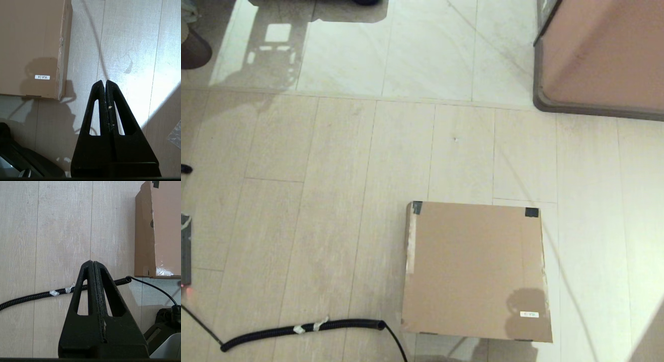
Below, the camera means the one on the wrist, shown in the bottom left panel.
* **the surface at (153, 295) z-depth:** 64.6 cm
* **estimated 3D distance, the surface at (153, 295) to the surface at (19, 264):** 52.2 cm
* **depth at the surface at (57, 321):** 60.5 cm
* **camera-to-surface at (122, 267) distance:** 63.9 cm
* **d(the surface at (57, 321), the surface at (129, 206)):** 51.8 cm
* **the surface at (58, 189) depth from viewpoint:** 61.1 cm
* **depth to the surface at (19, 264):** 59.2 cm
